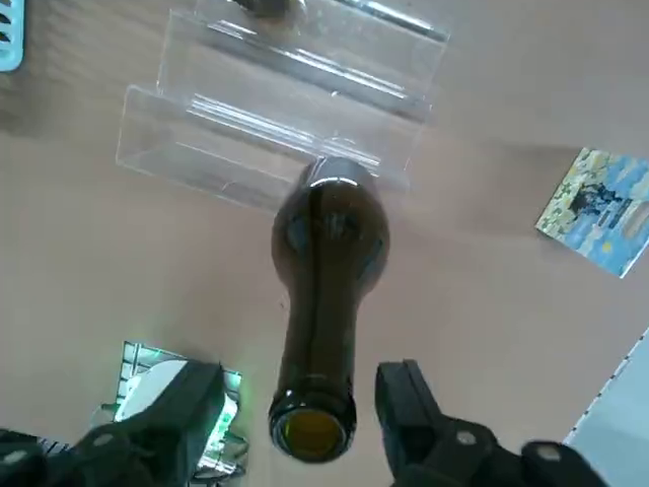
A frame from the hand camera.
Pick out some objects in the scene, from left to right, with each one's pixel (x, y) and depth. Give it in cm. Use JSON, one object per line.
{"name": "clear acrylic display stand", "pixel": [239, 102], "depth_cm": 50.4}
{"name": "brown glass bottle", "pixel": [331, 239], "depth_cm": 22.3}
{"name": "light blue notebook", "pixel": [599, 210], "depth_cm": 45.4}

